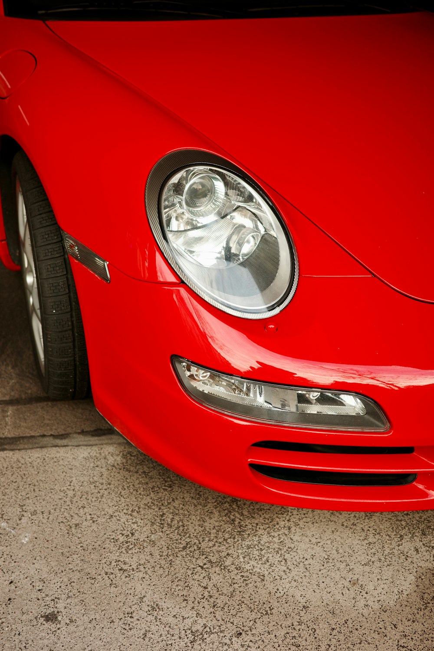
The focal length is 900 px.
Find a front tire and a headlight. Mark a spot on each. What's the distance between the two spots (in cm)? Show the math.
Front tire: pixel (49, 290), depth ≈ 161.4 cm
Headlight: pixel (221, 234), depth ≈ 139.5 cm
Gap across the image ≈ 31.7 cm
Depth gap = 161.4 - 139.5 = 21.9 cm
Total distance = sqrt(gap across the image^2 + depth gap^2) = sqrt(31.7^2 + 21.9^2) = 38.5 cm
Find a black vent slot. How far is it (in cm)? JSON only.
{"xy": [335, 476], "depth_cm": 142.9}
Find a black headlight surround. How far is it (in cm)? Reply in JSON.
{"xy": [159, 230], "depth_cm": 137.3}
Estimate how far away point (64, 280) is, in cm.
160.9
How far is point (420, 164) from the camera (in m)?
1.514
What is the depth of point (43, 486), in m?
1.611
